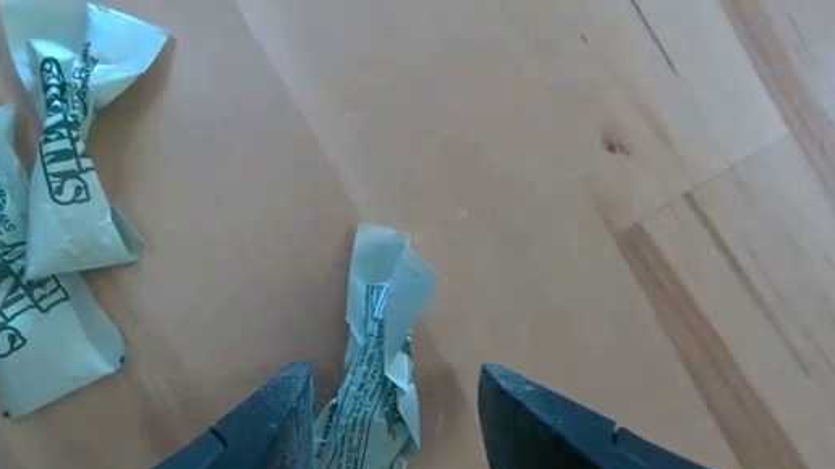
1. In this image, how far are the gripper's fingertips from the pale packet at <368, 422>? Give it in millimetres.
11mm in a straight line.
